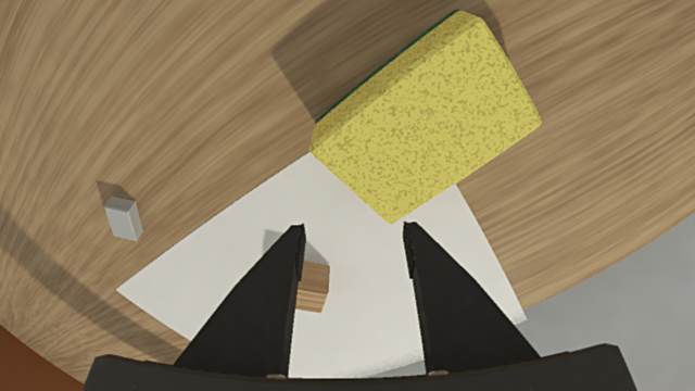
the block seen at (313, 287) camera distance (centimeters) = 24
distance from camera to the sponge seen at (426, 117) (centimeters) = 15
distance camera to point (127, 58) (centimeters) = 16
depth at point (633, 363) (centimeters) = 39
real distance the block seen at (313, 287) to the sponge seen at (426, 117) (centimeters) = 15
